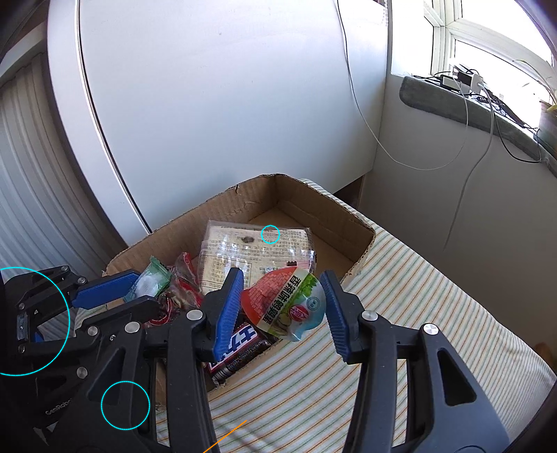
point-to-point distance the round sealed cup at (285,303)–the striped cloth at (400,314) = 0.168 m
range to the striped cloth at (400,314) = 0.192 m
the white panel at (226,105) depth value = 0.257 m
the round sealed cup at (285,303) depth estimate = 0.104 m
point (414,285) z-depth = 0.212 m
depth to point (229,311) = 0.086 m
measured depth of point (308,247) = 0.212 m
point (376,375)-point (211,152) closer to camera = point (376,375)
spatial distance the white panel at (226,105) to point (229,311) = 0.266 m
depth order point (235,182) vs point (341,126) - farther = point (341,126)
